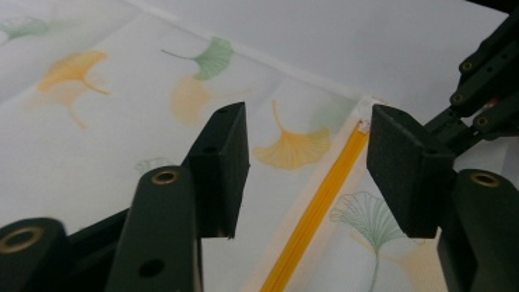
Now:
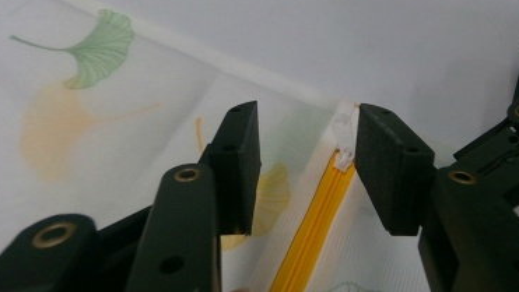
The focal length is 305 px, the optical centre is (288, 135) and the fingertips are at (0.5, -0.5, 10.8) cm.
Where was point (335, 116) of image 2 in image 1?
[359, 102]
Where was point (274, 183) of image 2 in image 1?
[320, 137]
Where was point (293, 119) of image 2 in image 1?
[332, 104]
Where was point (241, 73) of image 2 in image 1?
[299, 76]
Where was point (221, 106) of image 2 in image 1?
[288, 94]
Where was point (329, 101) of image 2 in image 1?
[355, 94]
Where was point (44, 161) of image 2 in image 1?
[186, 115]
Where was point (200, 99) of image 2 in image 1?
[275, 90]
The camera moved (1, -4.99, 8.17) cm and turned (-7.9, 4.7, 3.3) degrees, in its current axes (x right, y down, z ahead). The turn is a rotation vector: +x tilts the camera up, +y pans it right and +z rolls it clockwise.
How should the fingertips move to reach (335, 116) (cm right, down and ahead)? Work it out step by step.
In image 1: (359, 102)
Lens distortion: small
Corrected for the turn = (359, 102) rotated by (7.9, -4.7, -3.3) degrees = (331, 56)
Parallax in y = 56 - 116 = -60 px
Pixels from centre = 56 - 135 = -79 px
Depth = (focal length * move down - pixels from centre * move ahead) / parallax = (305 * (-4.99) - (-79) * 8.17) / (-60) = (-1521.95 - (-645.43)) / (-60) = -876.52 / (-60) = 14.6 cm
Right of the camera = (x - centre x) * depth / focal length = (335 - 288) * 14.6 / 305 = 2.2 cm
Down from the camera = (y - centre y) * depth / focal length = (116 - 135) * 14.6 / 305 = -0.9 cm
From the fingertips = (right, down, depth) - fingertips = (2.2, -0.9, 14.6) - (0.5, -0.5, 10.8) = (1.7, -0.4, 3.8) cm
Would closing now pinch that exact spot? no
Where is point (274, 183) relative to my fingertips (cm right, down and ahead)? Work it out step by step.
In image 1: (320, 137)
Lens distortion: small
Corrected for the turn = (320, 137) rotated by (7.9, -4.7, -3.3) degrees = (294, 94)
Parallax in y = 94 - 183 = -89 px
Pixels from centre = 94 - 135 = -41 px
Depth = (focal length * move down - pixels from centre * move ahead) / parallax = (305 * (-4.99) - (-41) * 8.17) / (-89) = (-1521.95 - (-334.97)) / (-89) = -1186.98 / (-89) = 13.3 cm
Right of the camera = (x - centre x) * depth / focal length = (274 - 288) * 13.3 / 305 = -0.6 cm
Down from the camera = (y - centre y) * depth / focal length = (183 - 135) * 13.3 / 305 = 2.1 cm
From the fingertips = (right, down, depth) - fingertips = (-0.6, 2.1, 13.3) - (0.5, -0.5, 10.8) = (-1.1, 2.6, 2.5) cm
Would closing now pinch that exact spot? no
